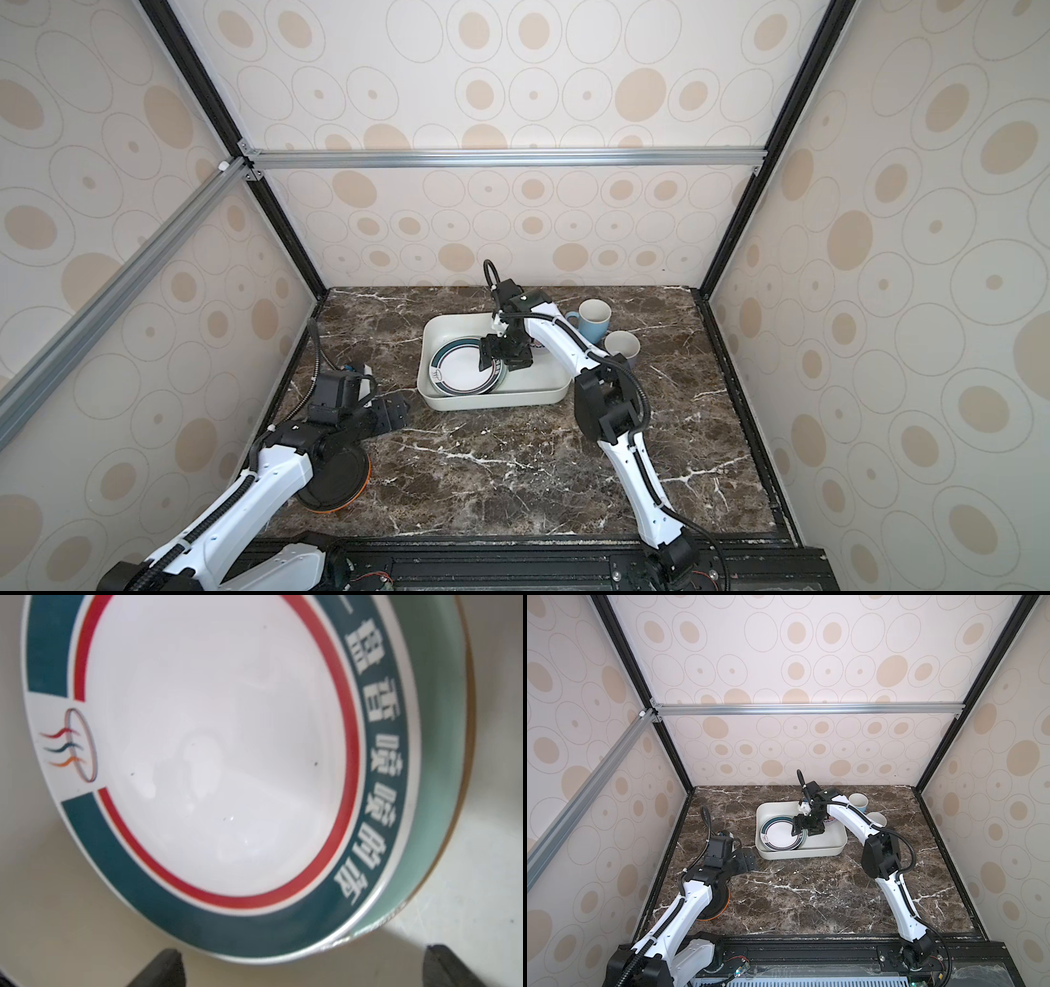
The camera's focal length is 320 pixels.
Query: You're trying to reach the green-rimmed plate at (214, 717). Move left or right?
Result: Left.
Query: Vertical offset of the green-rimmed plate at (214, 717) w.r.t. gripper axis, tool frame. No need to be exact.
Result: 5 cm up.
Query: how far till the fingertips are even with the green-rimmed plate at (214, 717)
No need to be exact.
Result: Approx. 7 cm.
